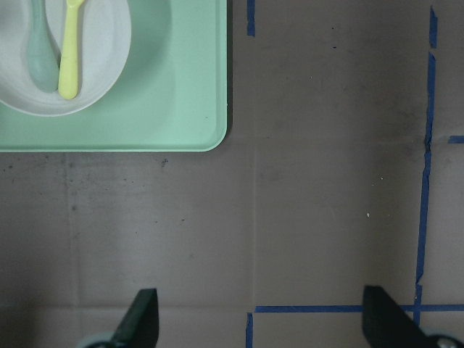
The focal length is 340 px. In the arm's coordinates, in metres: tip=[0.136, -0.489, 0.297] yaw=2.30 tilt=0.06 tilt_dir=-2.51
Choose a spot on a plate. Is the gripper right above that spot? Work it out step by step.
Plate: at (105, 18)
Where the gripper would land: (243, 208)
Gap right in the picture ≈ -0.168 m
Gap up in the picture ≈ 0.247 m
Picture right, in the arm's axes = (cos(yaw), sin(yaw)) = (cos(2.30), sin(2.30)) = (-0.666, 0.746)
Picture up, in the arm's axes = (-sin(yaw), cos(yaw)) = (-0.746, -0.666)
Move = gap right × picture right + gap up × picture up = -0.168 × (-0.666, 0.746) + 0.247 × (-0.746, -0.666) = (-0.072, -0.290) m
New position = tip + move = (0.136, -0.489) + (-0.072, -0.290) = (0.064, -0.779) m
Distance to move = √((-0.072)² + (-0.290)²) = 0.299 m
Lined up (within 0.02 m)? 0.299 ≥ 0.02, so no
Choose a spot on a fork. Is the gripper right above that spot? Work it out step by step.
Fork: at (68, 81)
Where the gripper would land: (243, 208)
Gap right in the picture ≈ -0.217 m
Gap up in the picture ≈ 0.168 m
Picture right, in the arm's axes = (cos(yaw), sin(yaw)) = (cos(2.30), sin(2.30)) = (-0.666, 0.746)
Picture up, in the arm's axes = (-sin(yaw), cos(yaw)) = (-0.746, -0.666)
Move = gap right × picture right + gap up × picture up = -0.217 × (-0.666, 0.746) + 0.168 × (-0.746, -0.666) = (0.019, -0.274) m
New position = tip + move = (0.136, -0.489) + (0.019, -0.274) = (0.155, -0.763) m
Distance to move = √(0.019² + (-0.274)²) = 0.275 m
Lined up (within 0.02 m)? 0.275 ≥ 0.02, so no
